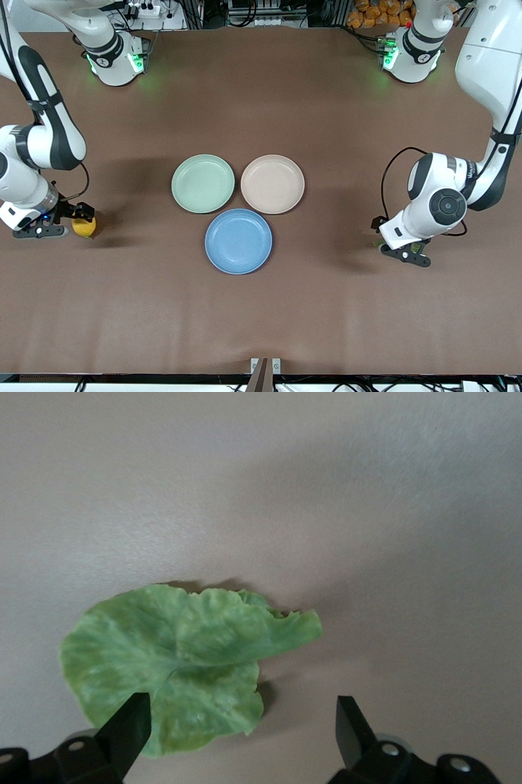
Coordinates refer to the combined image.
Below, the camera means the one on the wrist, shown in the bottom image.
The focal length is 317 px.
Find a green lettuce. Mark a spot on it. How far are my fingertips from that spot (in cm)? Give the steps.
Where the fingertips would meet: pixel (244, 711), depth ≈ 16.4 cm
Green lettuce: pixel (178, 662), depth ≈ 17.9 cm
Forward = object depth - fingertip depth = 17.9 - 16.4 = 1.5 cm
Right of the fingertips ≈ -3.8 cm
Down from the fingertips ≈ -2.2 cm
Straight-line distance = √(forward² + right² + down²) = √(1.5² + (-3.8)² + (-2.2)²) = 4.6 cm
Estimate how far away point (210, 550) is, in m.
0.172
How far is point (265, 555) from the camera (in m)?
0.172
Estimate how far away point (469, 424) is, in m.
0.156
